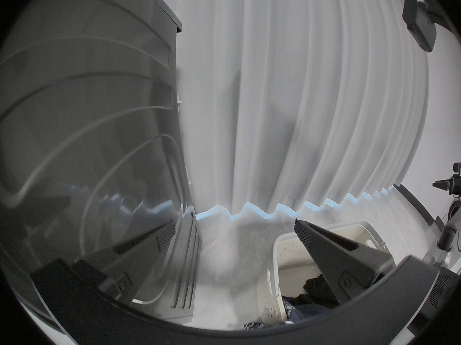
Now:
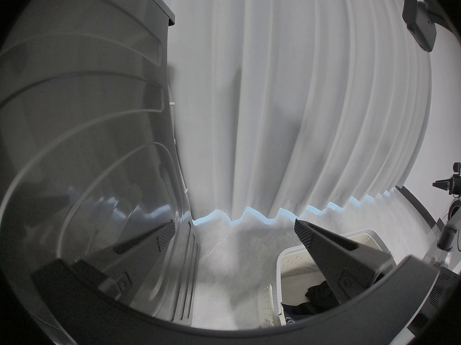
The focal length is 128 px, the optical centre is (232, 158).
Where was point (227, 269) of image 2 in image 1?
[227, 261]
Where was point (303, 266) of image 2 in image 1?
[300, 258]
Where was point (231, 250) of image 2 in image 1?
[231, 243]
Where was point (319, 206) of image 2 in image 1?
[316, 202]
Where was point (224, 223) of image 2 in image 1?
[224, 218]
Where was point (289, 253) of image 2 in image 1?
[284, 239]
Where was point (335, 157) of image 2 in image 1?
[330, 155]
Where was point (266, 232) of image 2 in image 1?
[265, 227]
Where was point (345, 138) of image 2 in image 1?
[340, 136]
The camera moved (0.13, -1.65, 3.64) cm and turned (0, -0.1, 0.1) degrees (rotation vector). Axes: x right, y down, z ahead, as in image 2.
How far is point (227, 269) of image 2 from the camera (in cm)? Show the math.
In image 1: (227, 261)
Lens distortion: too large to triangulate
Depth by eye ≈ 45.9 cm
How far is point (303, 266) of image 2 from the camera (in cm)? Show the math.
In image 1: (300, 258)
Lens distortion: too large to triangulate
Depth by eye ≈ 33.0 cm
